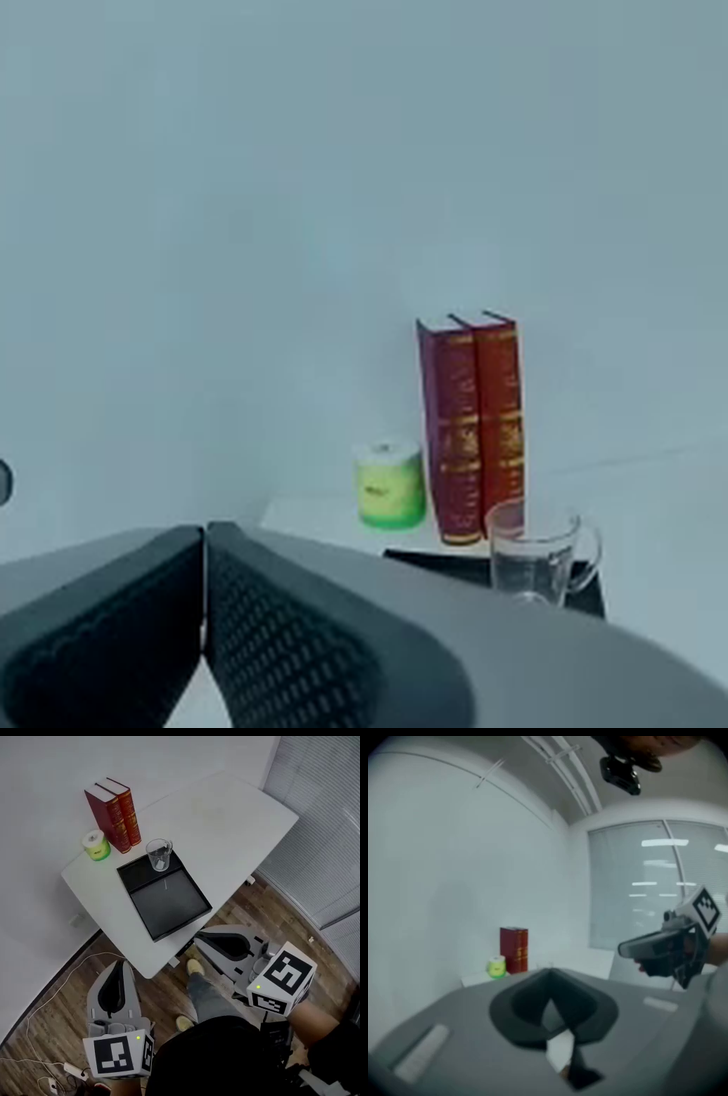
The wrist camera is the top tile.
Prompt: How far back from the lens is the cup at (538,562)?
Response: 42.3 centimeters

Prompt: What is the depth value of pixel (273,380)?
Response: 73.8 centimeters

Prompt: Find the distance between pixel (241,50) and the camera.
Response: 63.3 centimeters

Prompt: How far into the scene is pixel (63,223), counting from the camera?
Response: 67.6 centimeters

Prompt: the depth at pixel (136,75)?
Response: 63.0 centimeters

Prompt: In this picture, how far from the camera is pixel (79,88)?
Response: 62.7 centimeters

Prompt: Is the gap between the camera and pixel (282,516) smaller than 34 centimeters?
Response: no

